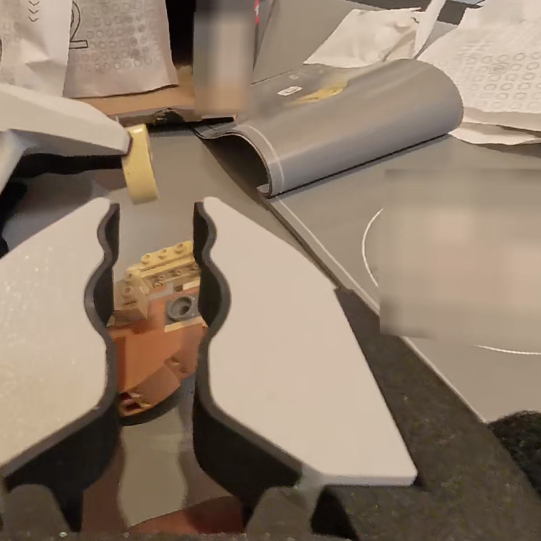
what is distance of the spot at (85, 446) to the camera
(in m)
Looks like 0.068 meters.
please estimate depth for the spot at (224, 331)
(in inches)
The spot at (224, 331) sits about 3.4 inches away.
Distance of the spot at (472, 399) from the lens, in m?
I'd say 0.207 meters.
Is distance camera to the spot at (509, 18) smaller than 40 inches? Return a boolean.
true
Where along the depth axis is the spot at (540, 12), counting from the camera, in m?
0.403 meters, roughly.
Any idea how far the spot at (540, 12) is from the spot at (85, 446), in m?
Straight line: 0.454 meters.
